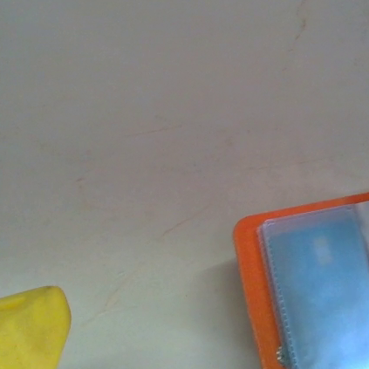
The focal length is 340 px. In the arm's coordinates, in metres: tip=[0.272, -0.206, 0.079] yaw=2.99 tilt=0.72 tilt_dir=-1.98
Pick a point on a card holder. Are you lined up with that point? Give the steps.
Card holder: at (364, 290)
Where the gripper would land, going straight down: (209, 286)
Gap right in the picture ~ 0.061 m
Gap up in the picture ~ -0.002 m
Picture right, in the arm's axes = (cos(yaw), sin(yaw)) = (cos(2.99), sin(2.99)) = (-0.989, 0.151)
Picture up, in the arm's axes = (-sin(yaw), cos(yaw)) = (-0.151, -0.989)
Move = gap right * picture right + gap up * picture up = 0.061 * (-0.989, 0.151) + (-0.002) * (-0.151, -0.989) = (-0.060, 0.011) m
Target = tip + move = (0.272, -0.206) + (-0.060, 0.011) = (0.212, -0.195) m
Distance to move = sqrt((-0.060)**2 + 0.011**2) = 0.061 m
Lined up (within 0.02 m)? 0.061 >= 0.02, so no
